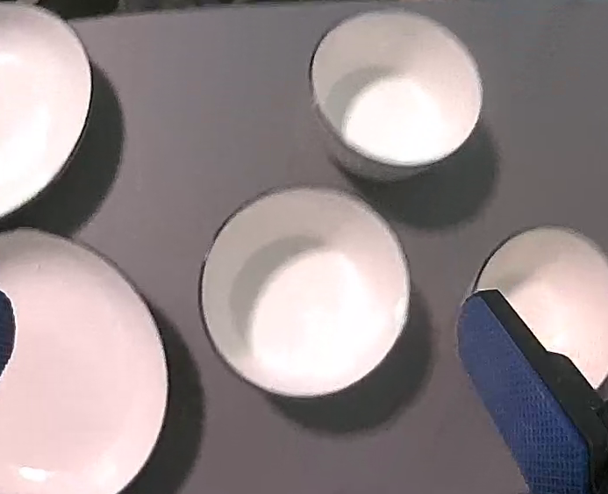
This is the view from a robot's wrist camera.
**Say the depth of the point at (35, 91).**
The point at (35, 91) sits about 29.1 cm away.

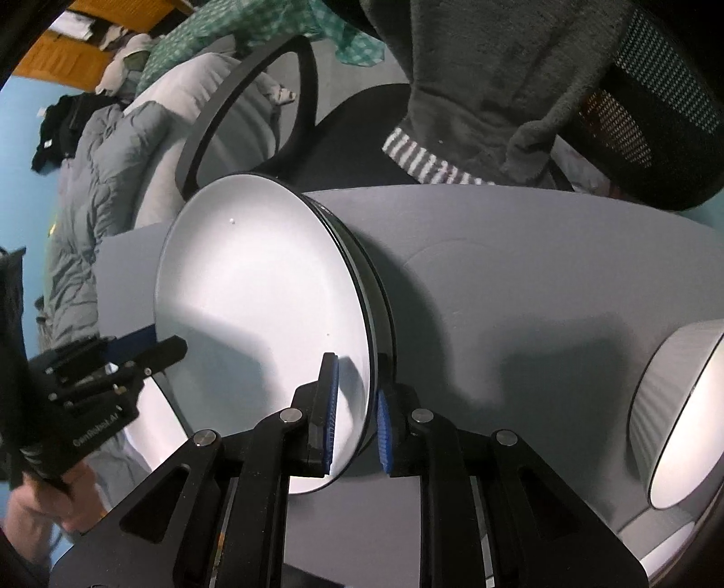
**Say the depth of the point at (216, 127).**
The point at (216, 127) sits about 26.9 cm away.

